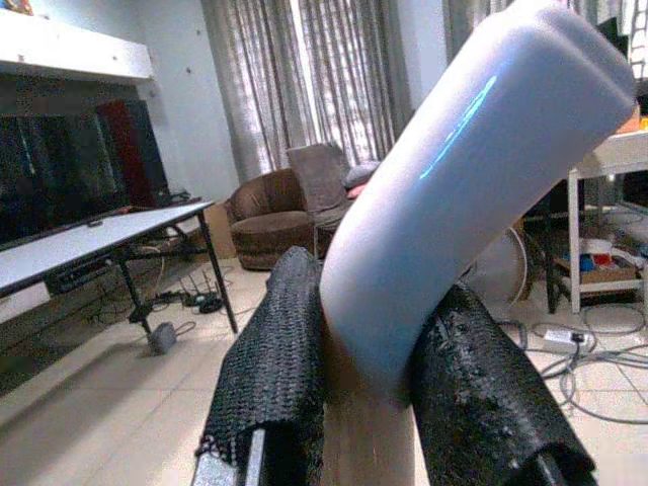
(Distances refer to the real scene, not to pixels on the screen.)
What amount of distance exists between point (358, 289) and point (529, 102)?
0.127ft

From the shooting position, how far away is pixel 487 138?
6.2 cm

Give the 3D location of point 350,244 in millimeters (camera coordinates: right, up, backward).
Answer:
(4, -1, -72)

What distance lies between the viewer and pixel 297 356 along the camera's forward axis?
0.061 m

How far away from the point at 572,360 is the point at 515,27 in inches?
56.97

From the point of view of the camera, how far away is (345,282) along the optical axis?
0.234 ft

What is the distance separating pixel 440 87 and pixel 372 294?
37mm

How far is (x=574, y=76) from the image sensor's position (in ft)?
0.198

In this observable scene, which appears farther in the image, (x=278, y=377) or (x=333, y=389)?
(x=333, y=389)

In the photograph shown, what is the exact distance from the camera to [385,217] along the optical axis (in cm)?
6.8

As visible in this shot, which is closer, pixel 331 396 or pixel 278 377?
pixel 278 377

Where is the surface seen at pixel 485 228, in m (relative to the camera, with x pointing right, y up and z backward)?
(0.026, 0.001, -0.068)

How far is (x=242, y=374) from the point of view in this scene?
0.195 feet

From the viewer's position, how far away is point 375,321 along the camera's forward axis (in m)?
0.070

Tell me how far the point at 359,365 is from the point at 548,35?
0.198 feet

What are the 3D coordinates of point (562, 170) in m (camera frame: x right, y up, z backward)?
(0.039, 0.011, -0.068)

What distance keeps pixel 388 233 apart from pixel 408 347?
0.069 ft

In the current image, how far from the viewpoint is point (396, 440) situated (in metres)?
0.085

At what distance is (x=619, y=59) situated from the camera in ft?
0.215
